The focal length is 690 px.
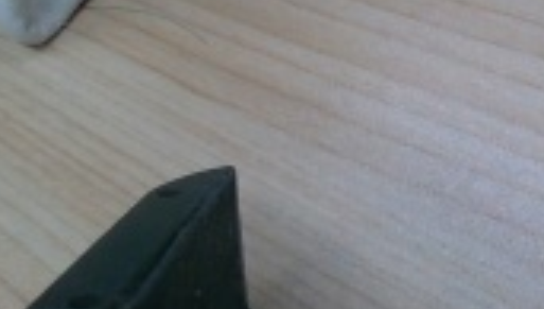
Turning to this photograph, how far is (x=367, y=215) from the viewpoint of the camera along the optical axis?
0.111 meters

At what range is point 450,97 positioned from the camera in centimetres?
11.9

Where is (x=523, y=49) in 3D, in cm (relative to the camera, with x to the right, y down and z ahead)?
(4.6, -2.0, 12.2)

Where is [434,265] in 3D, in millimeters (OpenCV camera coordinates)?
(25, 17, 105)

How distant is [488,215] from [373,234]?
1.9cm

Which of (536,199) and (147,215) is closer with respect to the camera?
(147,215)

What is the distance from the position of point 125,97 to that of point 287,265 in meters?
0.045

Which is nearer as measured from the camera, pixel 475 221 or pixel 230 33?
pixel 475 221

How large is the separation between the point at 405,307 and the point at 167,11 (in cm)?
7.5

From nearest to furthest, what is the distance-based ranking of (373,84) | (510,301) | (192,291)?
(192,291), (510,301), (373,84)

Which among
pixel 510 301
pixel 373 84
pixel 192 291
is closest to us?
pixel 192 291

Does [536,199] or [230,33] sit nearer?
[536,199]

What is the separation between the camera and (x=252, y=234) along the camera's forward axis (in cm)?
11.4

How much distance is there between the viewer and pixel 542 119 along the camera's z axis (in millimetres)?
114

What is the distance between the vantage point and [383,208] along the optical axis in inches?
4.38

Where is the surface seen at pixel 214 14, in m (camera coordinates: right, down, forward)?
(-0.010, -0.027, 0.139)

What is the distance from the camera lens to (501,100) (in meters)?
0.117

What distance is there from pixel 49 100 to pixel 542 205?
0.290 feet

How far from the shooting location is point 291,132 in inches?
4.80

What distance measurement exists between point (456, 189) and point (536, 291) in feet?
0.069

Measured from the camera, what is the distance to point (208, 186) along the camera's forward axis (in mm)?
86

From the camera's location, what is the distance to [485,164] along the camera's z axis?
111 millimetres

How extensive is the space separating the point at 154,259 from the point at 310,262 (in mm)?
42
